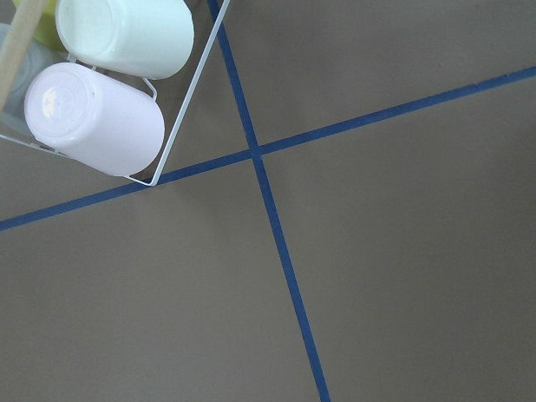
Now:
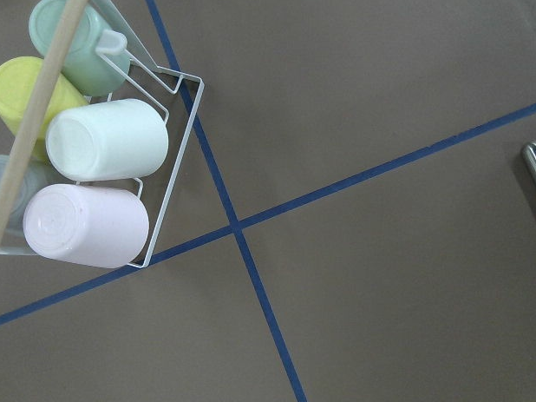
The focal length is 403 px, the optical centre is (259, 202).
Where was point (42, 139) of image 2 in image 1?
[51, 12]
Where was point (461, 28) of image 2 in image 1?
out of view
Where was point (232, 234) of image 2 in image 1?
[251, 160]
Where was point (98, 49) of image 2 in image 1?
out of view
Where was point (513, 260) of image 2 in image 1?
out of view
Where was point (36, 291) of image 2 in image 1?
[32, 201]
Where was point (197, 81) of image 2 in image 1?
out of view
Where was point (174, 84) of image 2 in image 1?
out of view
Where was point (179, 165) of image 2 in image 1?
[198, 78]
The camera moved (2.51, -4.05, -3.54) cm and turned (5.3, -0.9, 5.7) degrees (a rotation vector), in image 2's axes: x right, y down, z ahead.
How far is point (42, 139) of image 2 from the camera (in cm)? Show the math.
Same point in image 1: (51, 12)
Lens distortion: small
With the camera's turn undone = (51, 12) rotated by (-5.3, 0.9, -5.7) degrees = (51, 77)
Disparity in y = 77 − 139 = -62 px
Pixels from centre = 77 − 202 = -125 px
Depth = (focal length × move down − pixels from centre × move ahead) ÷ disparity = (403 × (-4.05) − (-125) × (-3.54)) ÷ (-62) = (-1632.15 − 442.5) ÷ (-62) = -2074.65 ÷ (-62) = 33.5 cm
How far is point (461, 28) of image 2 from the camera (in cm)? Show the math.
Same point in image 1: out of view, so can't triangulate
Estimated depth ≈ 46.3 cm
